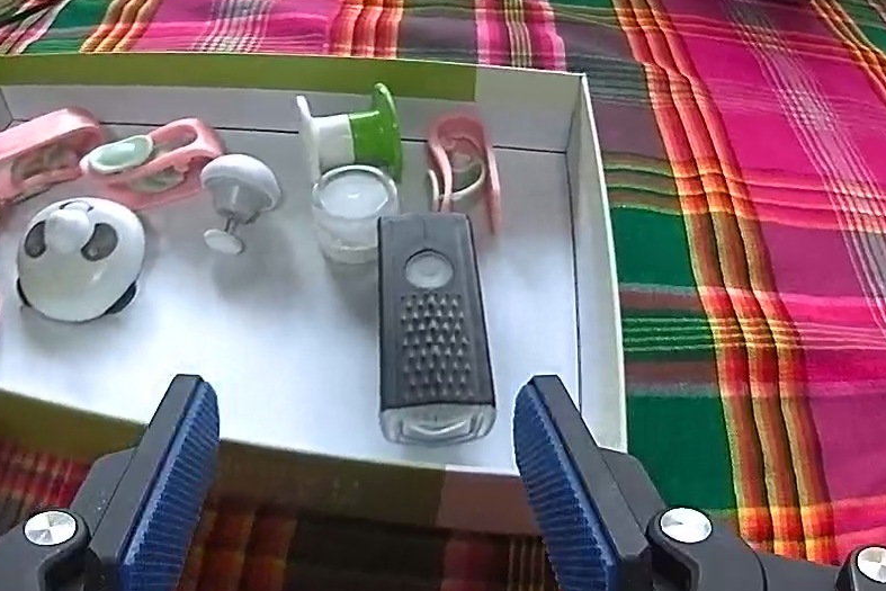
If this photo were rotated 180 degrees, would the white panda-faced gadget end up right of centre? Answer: yes
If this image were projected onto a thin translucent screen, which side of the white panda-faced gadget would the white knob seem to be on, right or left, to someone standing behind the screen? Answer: left
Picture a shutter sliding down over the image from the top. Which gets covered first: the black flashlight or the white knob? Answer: the white knob
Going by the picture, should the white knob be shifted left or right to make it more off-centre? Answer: left
